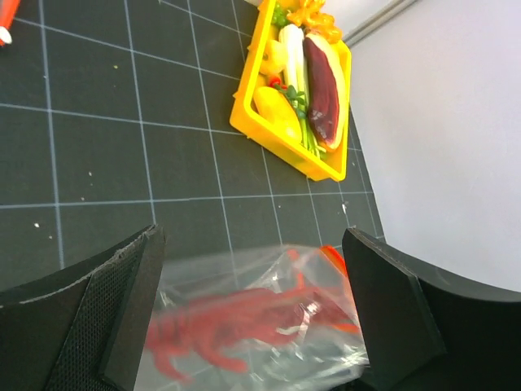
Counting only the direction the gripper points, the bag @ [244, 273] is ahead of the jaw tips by 0.129 m.
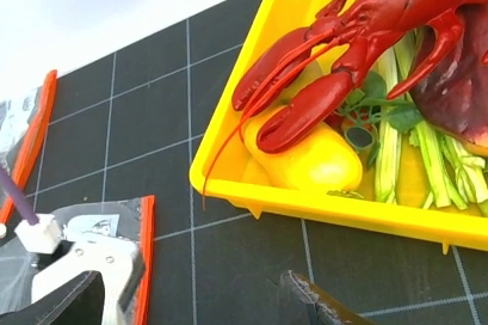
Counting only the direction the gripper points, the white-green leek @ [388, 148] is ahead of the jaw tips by 0.199 m.
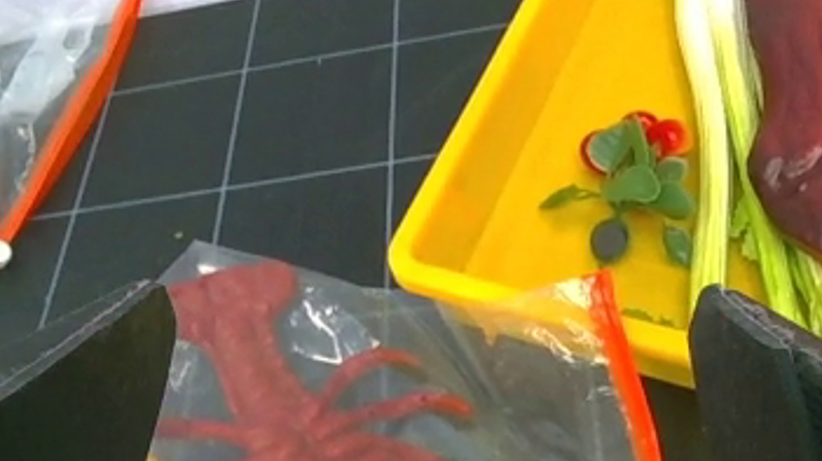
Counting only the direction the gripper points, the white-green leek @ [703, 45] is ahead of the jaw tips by 0.325 m.
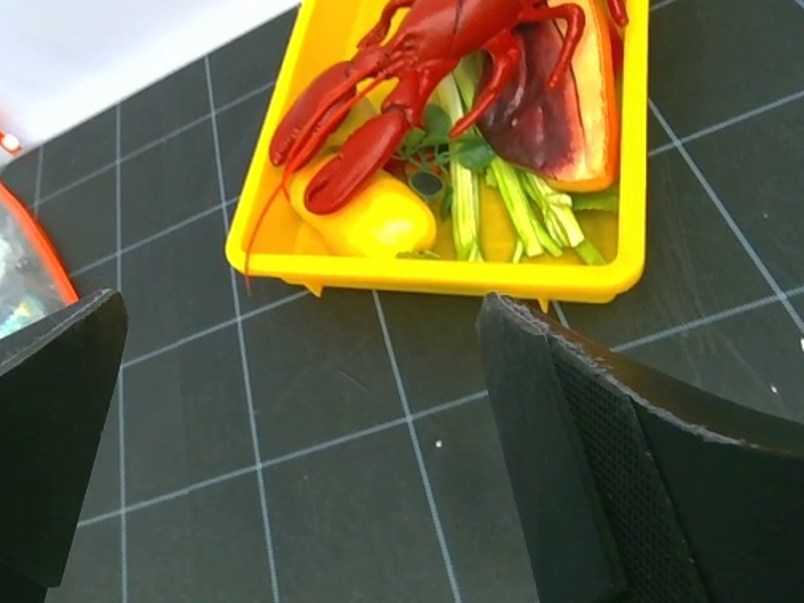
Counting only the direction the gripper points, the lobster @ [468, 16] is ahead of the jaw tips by 0.246 m.
